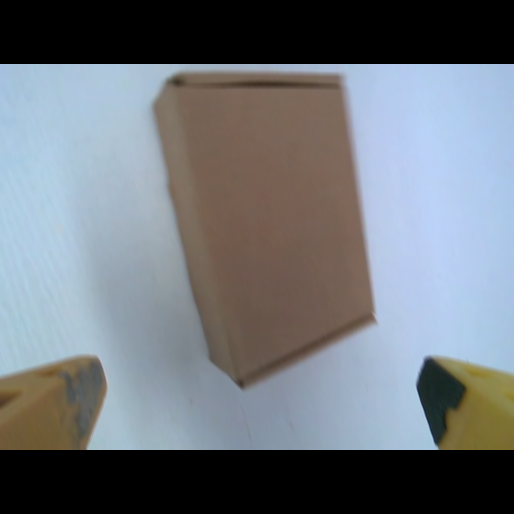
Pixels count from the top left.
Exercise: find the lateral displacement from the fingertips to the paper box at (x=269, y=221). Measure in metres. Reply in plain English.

Roughly 0.004 metres right.

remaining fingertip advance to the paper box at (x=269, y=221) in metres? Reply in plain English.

Looks like 0.082 metres.

